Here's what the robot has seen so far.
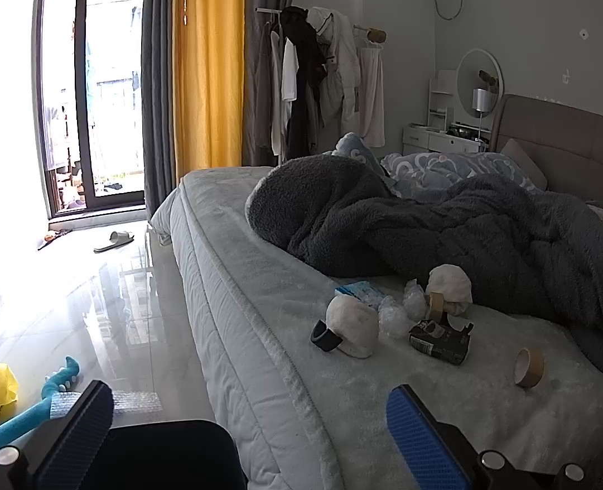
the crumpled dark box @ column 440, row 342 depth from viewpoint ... 0.35 m
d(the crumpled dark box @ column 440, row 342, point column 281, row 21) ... 2.00 m
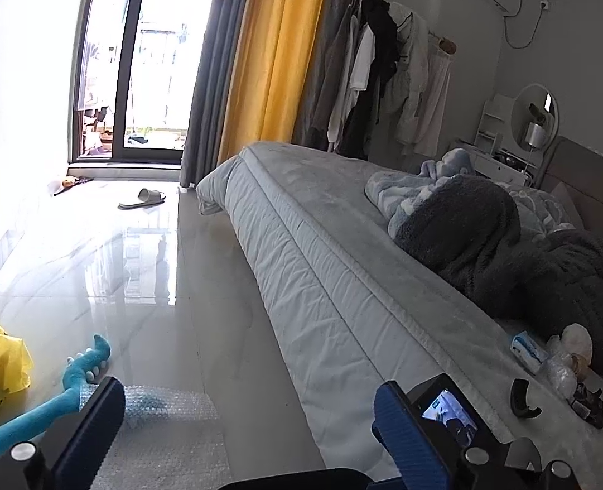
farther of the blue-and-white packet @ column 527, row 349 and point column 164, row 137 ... point column 164, row 137
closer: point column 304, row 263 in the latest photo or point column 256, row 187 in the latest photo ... point column 304, row 263 in the latest photo
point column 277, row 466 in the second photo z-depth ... 0.59 m
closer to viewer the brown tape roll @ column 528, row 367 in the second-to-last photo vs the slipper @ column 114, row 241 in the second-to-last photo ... the brown tape roll
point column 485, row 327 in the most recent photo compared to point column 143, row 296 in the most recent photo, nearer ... point column 485, row 327 in the most recent photo
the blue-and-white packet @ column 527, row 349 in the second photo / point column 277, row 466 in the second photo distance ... 0.52 m
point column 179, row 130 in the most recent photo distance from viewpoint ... 2.08 m
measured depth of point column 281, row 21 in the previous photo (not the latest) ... 1.72 m
